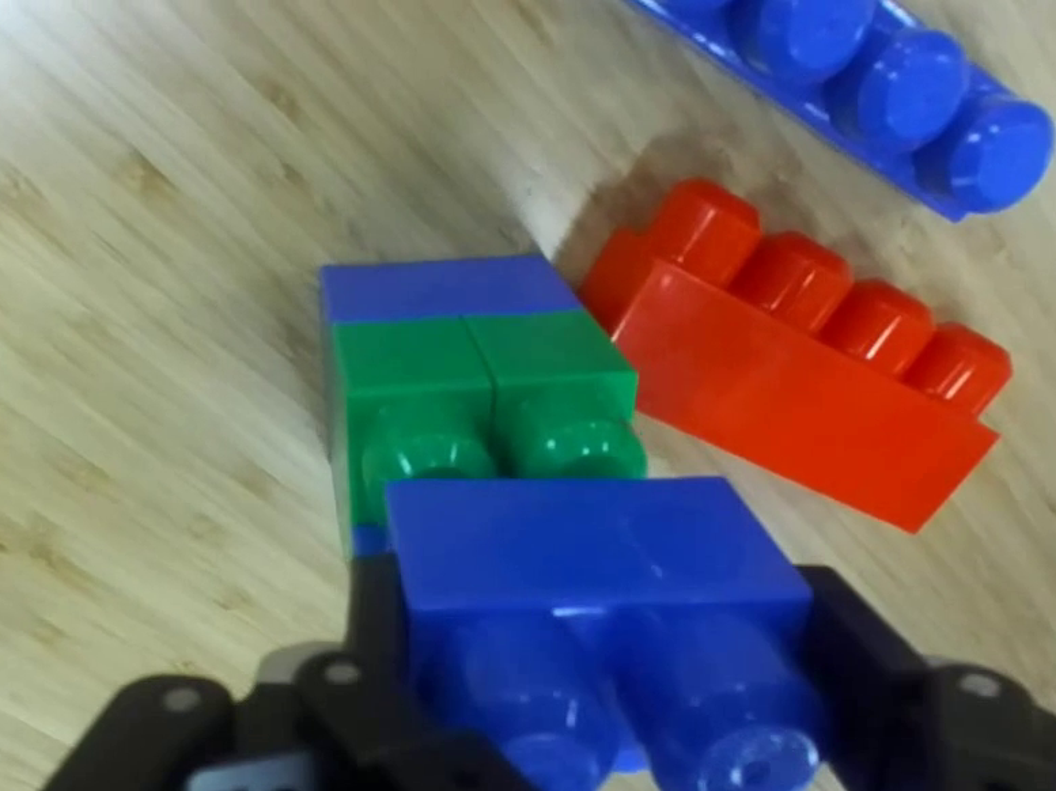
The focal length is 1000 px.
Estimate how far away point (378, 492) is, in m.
0.20
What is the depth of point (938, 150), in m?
0.25
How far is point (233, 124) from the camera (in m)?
0.25
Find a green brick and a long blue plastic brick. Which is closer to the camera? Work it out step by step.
Green brick: at (564, 378), depth: about 20.6 cm
Long blue plastic brick: at (606, 593), depth: about 14.9 cm
Compare the depths: 14.9 < 20.6
Closer: long blue plastic brick
